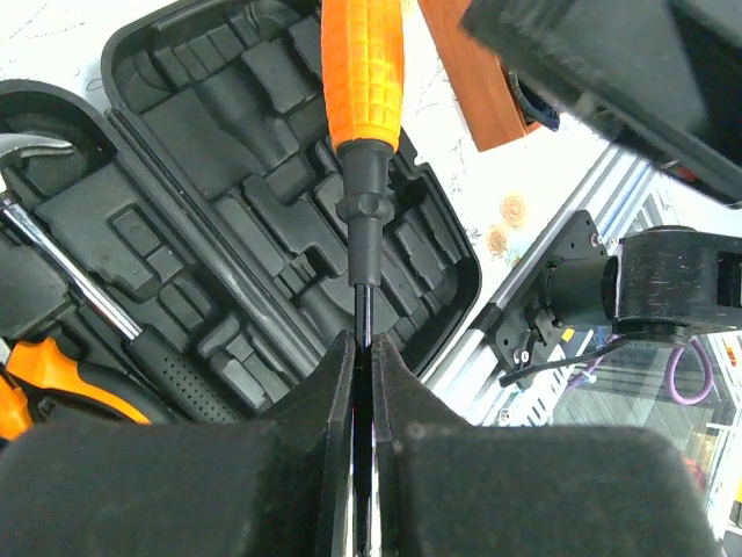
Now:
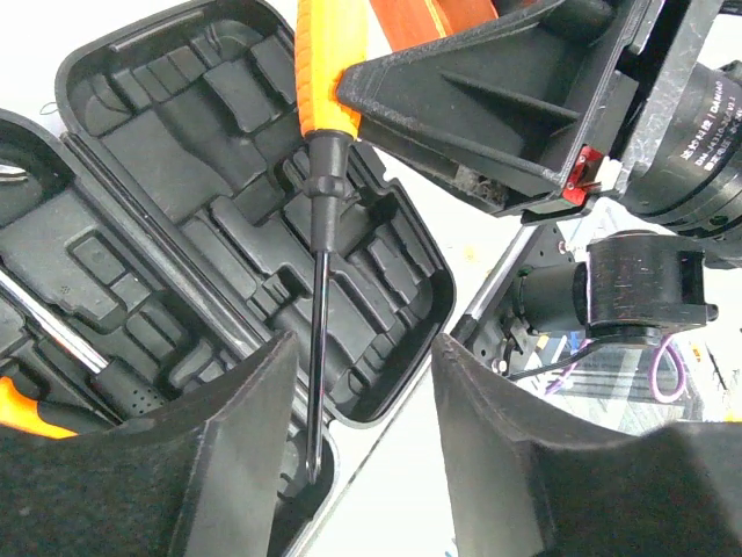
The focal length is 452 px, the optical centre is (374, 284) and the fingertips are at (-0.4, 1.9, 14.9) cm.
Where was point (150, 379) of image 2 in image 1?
[180, 348]
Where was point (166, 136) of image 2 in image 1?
[203, 114]
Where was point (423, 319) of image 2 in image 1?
[447, 305]
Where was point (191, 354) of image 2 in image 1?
[219, 326]
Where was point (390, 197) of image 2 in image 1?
[420, 182]
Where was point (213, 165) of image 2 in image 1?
[247, 144]
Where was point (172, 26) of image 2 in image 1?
[212, 5]
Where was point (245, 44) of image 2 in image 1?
[283, 24]
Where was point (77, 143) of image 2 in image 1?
[119, 119]
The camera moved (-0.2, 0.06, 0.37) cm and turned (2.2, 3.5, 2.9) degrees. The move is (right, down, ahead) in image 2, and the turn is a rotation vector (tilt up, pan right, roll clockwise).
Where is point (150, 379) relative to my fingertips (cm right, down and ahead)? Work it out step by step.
Same point in image 1: (180, 348)
Lens distortion: small
With the camera's turn undone = (180, 348) rotated by (-2.2, -3.5, -2.9) degrees = (149, 379)
Parallax in x = 149 - 150 = -1 px, too small to triangulate
Depth by eye ≈ 22.5 cm
Right of the camera = (x - centre x) · depth / focal length = (150 - 374) · 22.5 / 452 = -11.2 cm
Down from the camera = (y - centre y) · depth / focal length = (379 - 284) · 22.5 / 452 = 4.7 cm
Offset = (right, down, depth) - fingertips = (-11.2, 4.7, 22.5) - (-0.4, 1.9, 14.9) = (-10.8, 2.8, 7.6) cm
Is that point where the fingertips would close? no
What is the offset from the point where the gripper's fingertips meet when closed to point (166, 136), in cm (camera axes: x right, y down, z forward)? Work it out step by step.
Same point in image 1: (203, 114)
Lens distortion: small
With the camera's turn undone = (203, 114) rotated by (-2.2, -3.5, -2.9) degrees = (165, 139)
Parallax in y = 139 - 136 = 3 px, too small to triangulate
Depth by eye ≈ 24.0 cm
Right of the camera ≈ -11.1 cm
Down from the camera ≈ -8.0 cm
Offset = (right, down, depth) - fingertips = (-11.1, -8.0, 24.0) - (-0.4, 1.9, 14.9) = (-10.7, -9.9, 9.1) cm
Is that point where the fingertips would close? no
